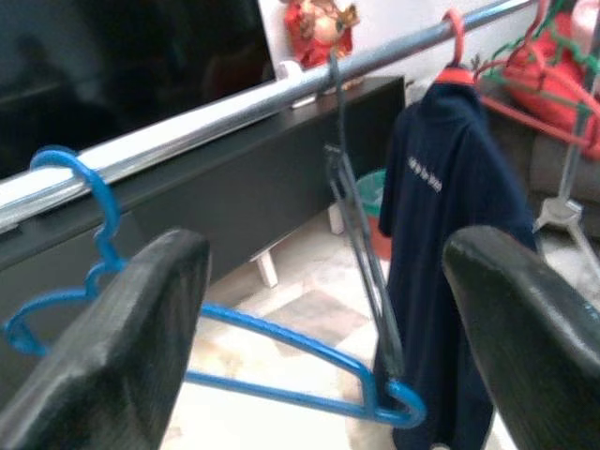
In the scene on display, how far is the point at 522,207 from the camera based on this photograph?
38.5 centimetres

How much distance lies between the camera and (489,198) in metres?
0.401

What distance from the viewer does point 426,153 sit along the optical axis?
1.557ft

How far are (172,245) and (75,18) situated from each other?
105.3 cm

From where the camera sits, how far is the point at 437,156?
45.4cm

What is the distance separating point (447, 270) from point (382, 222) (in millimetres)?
595

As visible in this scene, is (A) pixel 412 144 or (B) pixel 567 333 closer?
(B) pixel 567 333

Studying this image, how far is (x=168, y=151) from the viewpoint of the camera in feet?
0.660

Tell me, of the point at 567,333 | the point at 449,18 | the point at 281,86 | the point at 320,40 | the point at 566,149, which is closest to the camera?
the point at 567,333

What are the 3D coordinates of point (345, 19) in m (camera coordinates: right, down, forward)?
(0.143, -0.743, 1.374)

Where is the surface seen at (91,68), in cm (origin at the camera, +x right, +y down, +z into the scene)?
(-52.8, -38.2, 92.8)

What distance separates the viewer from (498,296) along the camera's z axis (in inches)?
3.05

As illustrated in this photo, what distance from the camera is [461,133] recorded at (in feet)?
1.374

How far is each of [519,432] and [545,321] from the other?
0.024 metres

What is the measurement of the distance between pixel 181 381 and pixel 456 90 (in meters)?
0.436

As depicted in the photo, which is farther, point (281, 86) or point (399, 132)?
point (399, 132)

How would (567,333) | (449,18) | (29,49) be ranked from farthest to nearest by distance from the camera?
(29,49) > (449,18) > (567,333)

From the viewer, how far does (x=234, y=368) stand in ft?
3.502

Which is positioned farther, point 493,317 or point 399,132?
point 399,132

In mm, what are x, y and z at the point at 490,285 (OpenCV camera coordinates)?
(39, 13, 80)

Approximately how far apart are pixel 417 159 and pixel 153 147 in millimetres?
377

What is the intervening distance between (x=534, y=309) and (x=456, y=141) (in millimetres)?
395

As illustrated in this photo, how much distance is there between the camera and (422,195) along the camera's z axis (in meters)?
0.495
